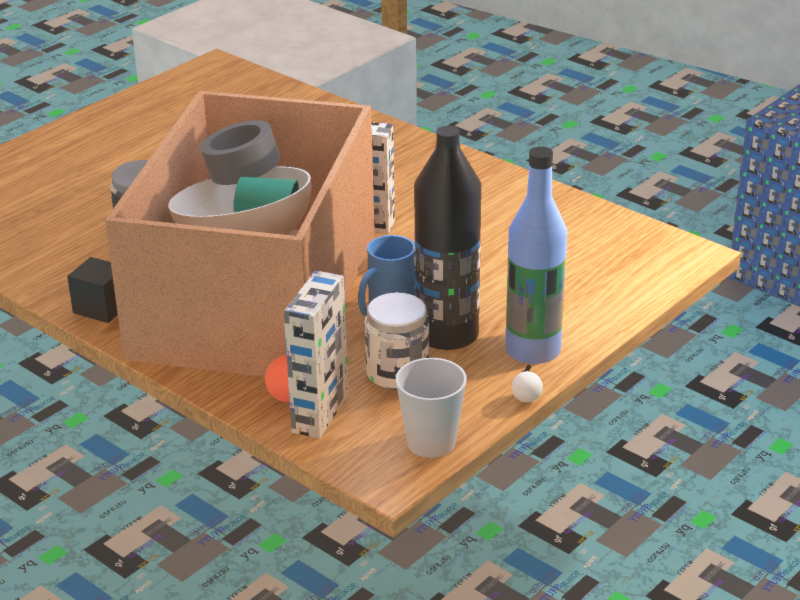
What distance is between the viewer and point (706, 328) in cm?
362.8

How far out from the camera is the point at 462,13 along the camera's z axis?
5.143m

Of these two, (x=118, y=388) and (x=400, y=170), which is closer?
(x=400, y=170)

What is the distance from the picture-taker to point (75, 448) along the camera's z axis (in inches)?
129.63

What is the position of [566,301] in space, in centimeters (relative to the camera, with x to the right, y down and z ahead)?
(23.7, 0.2, 224.4)

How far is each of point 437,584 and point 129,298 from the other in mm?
1100

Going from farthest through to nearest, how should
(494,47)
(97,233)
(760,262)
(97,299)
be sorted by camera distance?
(494,47) > (760,262) > (97,233) > (97,299)

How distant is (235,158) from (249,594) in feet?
3.441

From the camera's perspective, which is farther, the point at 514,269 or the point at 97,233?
the point at 97,233

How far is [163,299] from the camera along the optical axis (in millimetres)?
2068

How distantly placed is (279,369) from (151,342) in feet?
0.665

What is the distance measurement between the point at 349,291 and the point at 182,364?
283 millimetres

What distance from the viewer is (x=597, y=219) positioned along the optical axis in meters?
2.432

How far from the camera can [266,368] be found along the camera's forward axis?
209.4 cm

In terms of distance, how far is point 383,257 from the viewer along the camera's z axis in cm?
220.3

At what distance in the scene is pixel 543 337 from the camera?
2096mm

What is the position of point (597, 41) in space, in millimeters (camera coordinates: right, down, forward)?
(619, -810, 4948)
